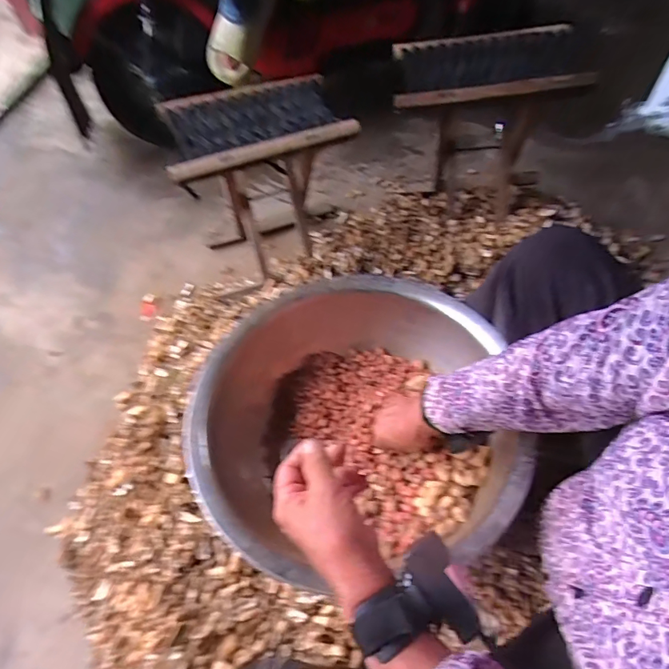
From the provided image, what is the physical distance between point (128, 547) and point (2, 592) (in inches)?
8.51

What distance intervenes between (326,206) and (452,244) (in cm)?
32.9

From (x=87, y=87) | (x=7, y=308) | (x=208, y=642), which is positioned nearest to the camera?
(x=208, y=642)

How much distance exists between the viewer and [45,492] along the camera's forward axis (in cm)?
82.3

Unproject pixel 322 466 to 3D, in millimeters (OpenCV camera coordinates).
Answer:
(-10, 109, 375)

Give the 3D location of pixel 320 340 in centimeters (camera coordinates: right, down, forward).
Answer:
(-2.5, 1.1, 79.8)

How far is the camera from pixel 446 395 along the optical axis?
527 millimetres

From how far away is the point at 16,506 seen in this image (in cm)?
80.6

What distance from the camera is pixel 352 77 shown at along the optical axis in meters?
1.026

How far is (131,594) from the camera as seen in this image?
0.683 metres

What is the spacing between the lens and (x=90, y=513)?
76.3cm

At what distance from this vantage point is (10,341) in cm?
95.4

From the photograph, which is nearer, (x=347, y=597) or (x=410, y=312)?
(x=347, y=597)

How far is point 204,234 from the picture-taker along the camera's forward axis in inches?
41.16

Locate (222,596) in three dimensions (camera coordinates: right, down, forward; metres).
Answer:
(-0.167, 0.390, 0.677)

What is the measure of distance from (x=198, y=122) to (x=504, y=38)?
521mm

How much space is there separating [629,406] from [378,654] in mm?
253

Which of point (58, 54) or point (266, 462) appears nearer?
point (266, 462)

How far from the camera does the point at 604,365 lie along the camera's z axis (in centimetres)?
33.9

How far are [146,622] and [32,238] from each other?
2.991ft

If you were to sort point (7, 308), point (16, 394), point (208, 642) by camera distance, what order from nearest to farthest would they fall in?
1. point (208, 642)
2. point (16, 394)
3. point (7, 308)

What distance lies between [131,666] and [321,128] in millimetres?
839
